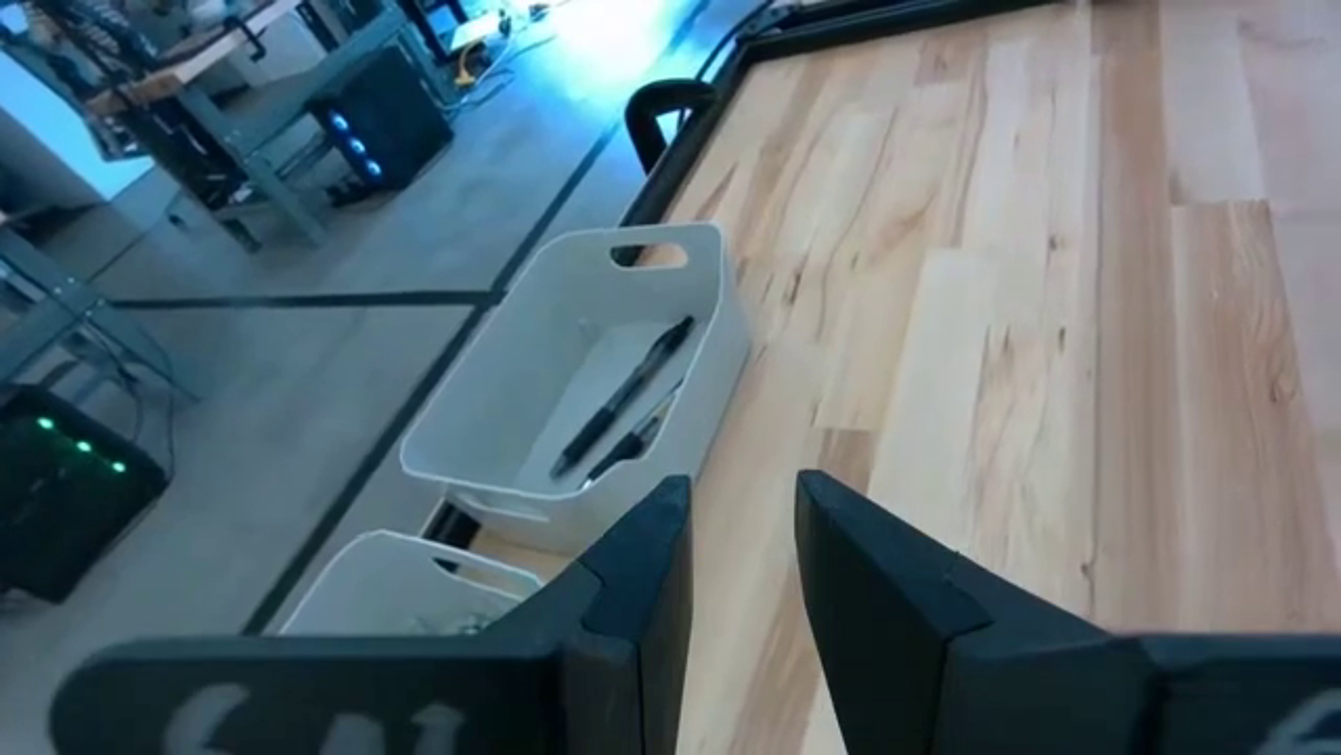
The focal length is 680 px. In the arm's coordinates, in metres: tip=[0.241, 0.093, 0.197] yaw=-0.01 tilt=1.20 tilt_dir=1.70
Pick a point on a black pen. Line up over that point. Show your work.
Black pen: at (667, 342)
Spot straight below the gripper: below the picture
Offset right in the picture ≈ -0.086 m
Offset up in the picture ≈ 0.291 m
Picture right, in the arm's axes = (cos(yaw), sin(yaw)) = (cos(-0.01), sin(-0.01)) = (1.000, -0.010)
Picture up, in the arm's axes = (-sin(yaw), cos(yaw)) = (0.010, 1.000)
Move = offset right · picture right + offset up · picture up = -0.086 · (1.000, -0.010) + 0.291 · (0.010, 1.000) = (-0.083, 0.292) m
Target = tip + move = (0.241, 0.093) + (-0.083, 0.292) = (0.158, 0.385) m
Length of the move = √((-0.083)² + 0.292²) = 0.304 m
Lined up before the move (within 0.02 m)? 0.304 ≥ 0.02, so no
